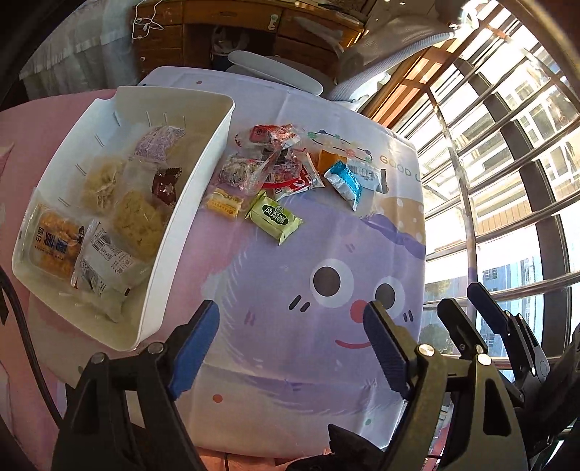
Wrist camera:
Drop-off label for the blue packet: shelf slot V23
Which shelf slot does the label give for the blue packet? The label gives shelf slot V23 for the blue packet.
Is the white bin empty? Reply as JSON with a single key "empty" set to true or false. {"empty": false}
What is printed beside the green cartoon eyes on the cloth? The cartoon eyes on the cloth are black and white, not green, and there is a pink nose between them.
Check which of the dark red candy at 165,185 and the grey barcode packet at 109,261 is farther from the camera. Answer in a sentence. The dark red candy is deeper.
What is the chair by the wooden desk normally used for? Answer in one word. Sitting
